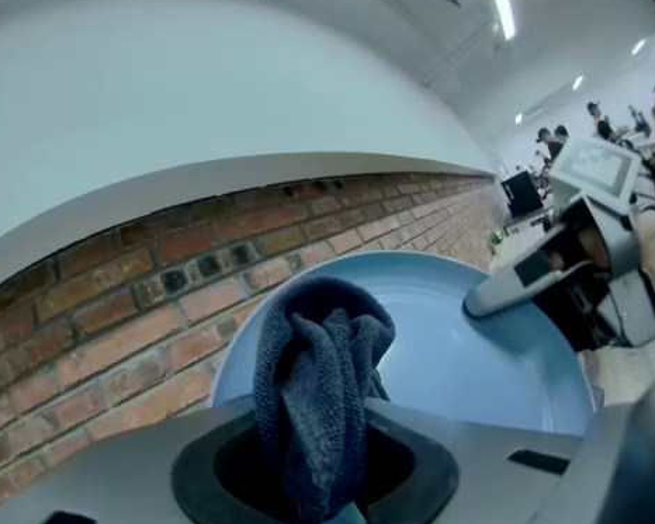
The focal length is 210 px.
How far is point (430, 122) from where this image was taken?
1123mm

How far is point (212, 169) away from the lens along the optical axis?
289 mm

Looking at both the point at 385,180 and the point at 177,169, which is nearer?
the point at 177,169

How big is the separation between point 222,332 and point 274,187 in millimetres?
358

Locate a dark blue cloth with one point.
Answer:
[314,372]

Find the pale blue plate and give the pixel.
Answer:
(484, 358)

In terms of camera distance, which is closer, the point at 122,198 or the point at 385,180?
the point at 122,198

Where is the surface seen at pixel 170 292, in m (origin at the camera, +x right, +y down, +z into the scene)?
(-0.264, 0.046, 0.300)

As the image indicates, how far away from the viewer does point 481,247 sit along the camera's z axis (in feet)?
4.172

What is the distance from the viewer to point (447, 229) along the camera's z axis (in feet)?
3.297

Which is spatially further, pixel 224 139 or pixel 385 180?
pixel 385 180

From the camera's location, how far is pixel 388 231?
69.8cm

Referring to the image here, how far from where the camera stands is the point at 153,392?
22.7 cm

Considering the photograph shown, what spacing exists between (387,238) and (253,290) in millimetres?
462

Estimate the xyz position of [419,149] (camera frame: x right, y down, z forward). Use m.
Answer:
(0.361, -0.443, 0.775)

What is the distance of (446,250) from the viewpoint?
909 millimetres

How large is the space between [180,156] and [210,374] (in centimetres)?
33.8

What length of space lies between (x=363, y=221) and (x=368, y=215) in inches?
1.62

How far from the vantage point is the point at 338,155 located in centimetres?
46.0
